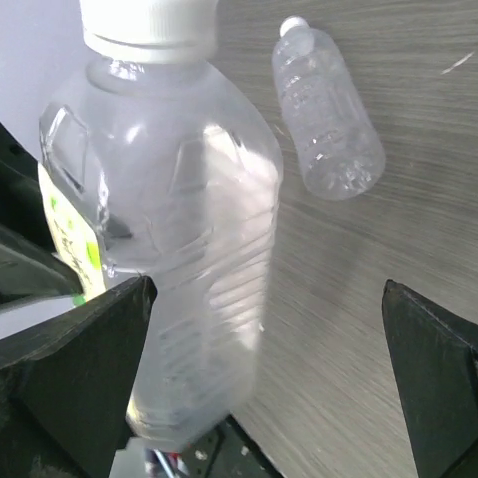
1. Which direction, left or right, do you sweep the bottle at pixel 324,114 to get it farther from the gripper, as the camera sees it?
right
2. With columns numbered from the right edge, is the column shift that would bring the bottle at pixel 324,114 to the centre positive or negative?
positive
